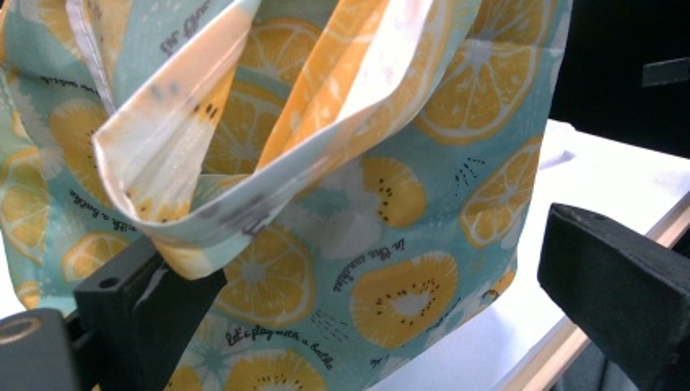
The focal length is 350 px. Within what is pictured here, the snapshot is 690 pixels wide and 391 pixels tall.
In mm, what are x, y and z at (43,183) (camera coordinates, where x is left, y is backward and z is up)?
(113, -131, 5)

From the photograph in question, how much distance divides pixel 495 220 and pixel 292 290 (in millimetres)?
86

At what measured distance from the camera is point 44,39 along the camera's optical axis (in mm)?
104

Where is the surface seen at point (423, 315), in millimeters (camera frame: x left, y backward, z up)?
(-33, -150, -51)

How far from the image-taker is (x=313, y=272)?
0.427ft

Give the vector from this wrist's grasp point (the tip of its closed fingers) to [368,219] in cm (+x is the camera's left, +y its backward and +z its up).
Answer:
(0.1, -1.0, -0.1)

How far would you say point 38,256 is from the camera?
0.132 m

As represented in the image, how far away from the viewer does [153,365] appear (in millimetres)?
65

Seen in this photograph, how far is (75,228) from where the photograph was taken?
0.452 feet

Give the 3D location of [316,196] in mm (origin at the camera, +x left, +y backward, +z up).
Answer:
(10, -118, 0)

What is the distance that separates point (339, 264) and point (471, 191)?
5.6cm

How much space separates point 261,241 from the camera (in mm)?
112

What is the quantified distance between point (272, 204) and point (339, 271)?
0.234 feet

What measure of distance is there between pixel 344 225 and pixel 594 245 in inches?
2.87

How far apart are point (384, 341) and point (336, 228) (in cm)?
5.8

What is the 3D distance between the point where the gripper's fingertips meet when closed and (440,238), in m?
0.035

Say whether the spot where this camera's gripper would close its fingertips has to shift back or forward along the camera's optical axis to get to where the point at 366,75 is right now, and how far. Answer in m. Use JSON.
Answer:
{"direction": "back", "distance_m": 0.049}

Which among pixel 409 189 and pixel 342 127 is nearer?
pixel 342 127

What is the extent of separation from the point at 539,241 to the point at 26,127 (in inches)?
13.87

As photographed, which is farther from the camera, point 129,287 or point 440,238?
point 440,238

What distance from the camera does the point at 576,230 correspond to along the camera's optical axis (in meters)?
0.078

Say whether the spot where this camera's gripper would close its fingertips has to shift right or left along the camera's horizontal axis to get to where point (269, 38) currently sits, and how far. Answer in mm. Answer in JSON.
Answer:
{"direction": "left", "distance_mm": 30}

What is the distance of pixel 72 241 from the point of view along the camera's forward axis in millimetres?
135

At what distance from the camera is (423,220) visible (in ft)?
0.420

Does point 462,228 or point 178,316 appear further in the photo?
point 462,228
